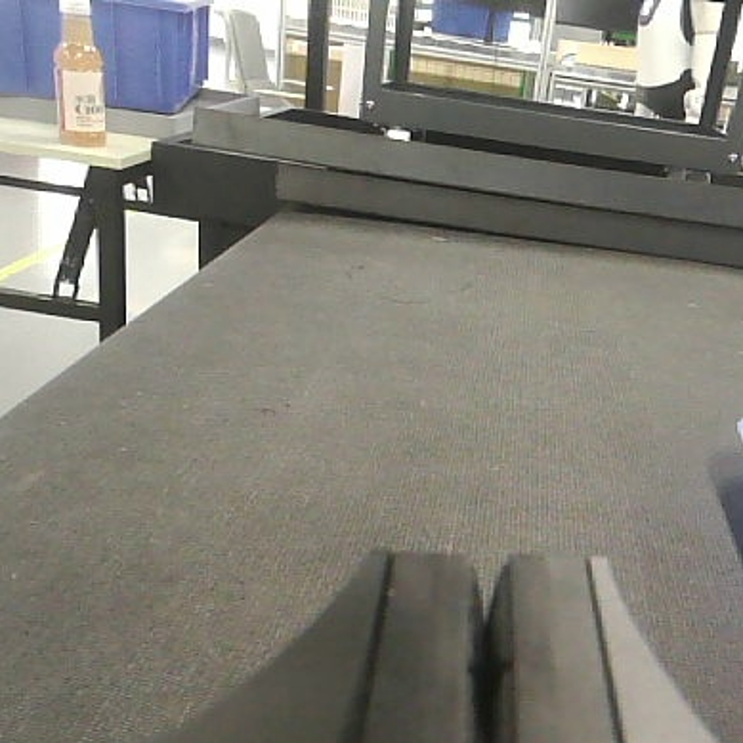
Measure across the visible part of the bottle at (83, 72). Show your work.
Physical size ~ 5.6 cm
Edge pixels: (57, 74), (102, 72)
Apparent size = sqrt((102 - 57)**2 + (74 - 72)**2) = 45 px
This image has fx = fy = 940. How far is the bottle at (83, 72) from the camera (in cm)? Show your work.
Distance from the camera = focal length * physical size / apparent size = 940 * 5.6 / 45 = 117.0 cm
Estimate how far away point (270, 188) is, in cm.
101.2
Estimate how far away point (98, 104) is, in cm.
126.0
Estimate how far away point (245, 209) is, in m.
1.036
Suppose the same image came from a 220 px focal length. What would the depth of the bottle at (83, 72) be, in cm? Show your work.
Distance from the camera = focal length * physical size / apparent size = 220 * 5.6 / 45 = 27.4 cm
